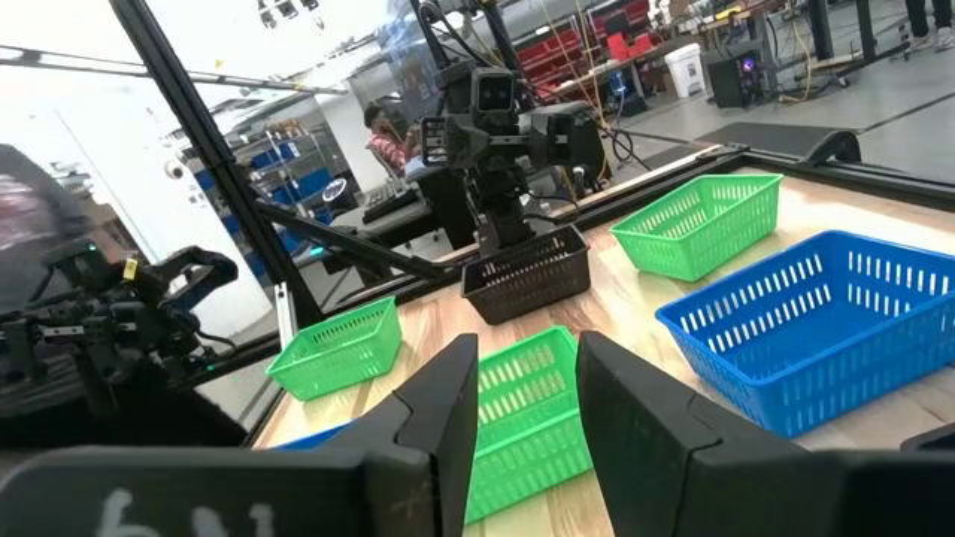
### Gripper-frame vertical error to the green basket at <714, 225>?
7.0 cm down.

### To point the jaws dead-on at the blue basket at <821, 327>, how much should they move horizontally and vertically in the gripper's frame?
23.6 cm right, 10.4 cm down.

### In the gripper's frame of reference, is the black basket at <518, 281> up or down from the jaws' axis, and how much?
15.0 cm down.

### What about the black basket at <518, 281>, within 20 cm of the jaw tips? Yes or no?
No.

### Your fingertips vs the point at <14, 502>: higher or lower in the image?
Higher.

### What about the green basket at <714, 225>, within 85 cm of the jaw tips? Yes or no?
Yes.

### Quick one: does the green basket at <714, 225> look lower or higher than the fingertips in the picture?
Higher.

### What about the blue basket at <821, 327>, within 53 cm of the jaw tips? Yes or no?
Yes.

